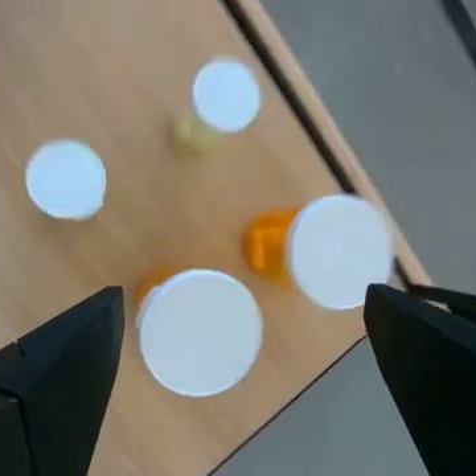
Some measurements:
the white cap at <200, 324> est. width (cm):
4
